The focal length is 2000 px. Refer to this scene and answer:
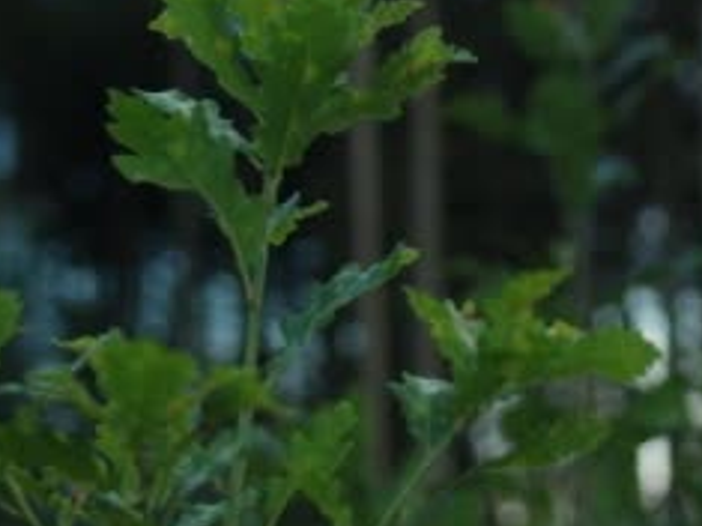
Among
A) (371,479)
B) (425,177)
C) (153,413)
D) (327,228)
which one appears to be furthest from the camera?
(327,228)

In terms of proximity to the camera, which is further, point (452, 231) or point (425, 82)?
point (452, 231)

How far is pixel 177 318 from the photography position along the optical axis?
25.0 m

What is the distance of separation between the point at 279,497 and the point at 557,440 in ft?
0.44

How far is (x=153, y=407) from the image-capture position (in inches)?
33.7

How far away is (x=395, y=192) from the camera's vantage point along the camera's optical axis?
1038 inches

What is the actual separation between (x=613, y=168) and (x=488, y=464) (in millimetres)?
1416

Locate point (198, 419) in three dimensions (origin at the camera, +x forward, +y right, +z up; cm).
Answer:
(95, -7, -7)

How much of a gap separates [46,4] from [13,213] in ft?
14.1

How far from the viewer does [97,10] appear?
29.0 m

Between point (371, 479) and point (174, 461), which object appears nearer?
point (174, 461)

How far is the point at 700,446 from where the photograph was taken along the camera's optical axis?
2045 millimetres

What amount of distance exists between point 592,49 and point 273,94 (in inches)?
55.5

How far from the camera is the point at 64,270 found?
114ft

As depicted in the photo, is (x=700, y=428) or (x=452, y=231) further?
(x=452, y=231)

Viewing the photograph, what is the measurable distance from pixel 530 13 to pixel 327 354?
79.8 feet

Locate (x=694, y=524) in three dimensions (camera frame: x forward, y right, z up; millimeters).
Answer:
(2074, 360, -275)

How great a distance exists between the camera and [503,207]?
27056 mm

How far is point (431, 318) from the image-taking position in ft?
3.09

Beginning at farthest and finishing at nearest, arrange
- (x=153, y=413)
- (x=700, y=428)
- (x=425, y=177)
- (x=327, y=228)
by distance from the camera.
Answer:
(x=327, y=228) > (x=425, y=177) > (x=700, y=428) > (x=153, y=413)

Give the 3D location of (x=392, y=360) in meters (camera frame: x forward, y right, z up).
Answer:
(28.14, 0.59, -1.36)

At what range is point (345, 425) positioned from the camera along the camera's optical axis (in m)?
0.95

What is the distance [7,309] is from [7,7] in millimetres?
28134
